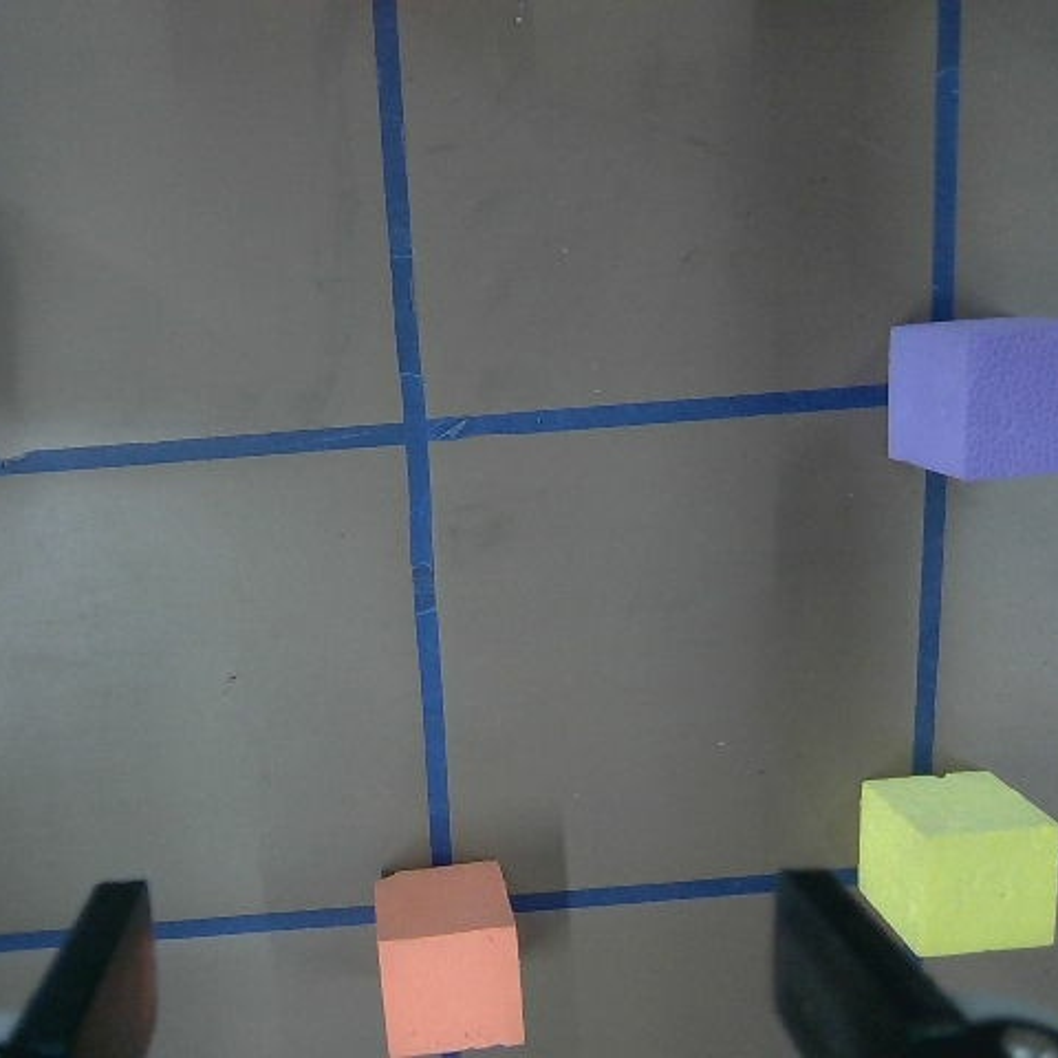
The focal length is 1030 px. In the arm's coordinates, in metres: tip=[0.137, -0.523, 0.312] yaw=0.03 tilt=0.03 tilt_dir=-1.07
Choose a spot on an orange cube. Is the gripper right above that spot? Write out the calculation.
Orange cube: at (448, 942)
Where the gripper would land: (398, 559)
Offset right in the image ≈ 0.016 m
Offset up in the image ≈ -0.160 m
Image right, in the arm's axes = (cos(yaw), sin(yaw)) = (cos(0.03), sin(0.03)) = (1.000, 0.030)
Image up, in the arm's axes = (-sin(yaw), cos(yaw)) = (-0.030, 1.000)
Move = offset right × image right + offset up × image up = 0.016 × (1.000, 0.030) + (-0.160) × (-0.030, 1.000) = (0.021, -0.160) m
Goal = tip + move = (0.137, -0.523) + (0.021, -0.160) = (0.158, -0.683) m
Distance to move = √(0.021² + (-0.160)²) = 0.161 m
Lined up (within 0.02 m)? 0.161 ≥ 0.02, so no
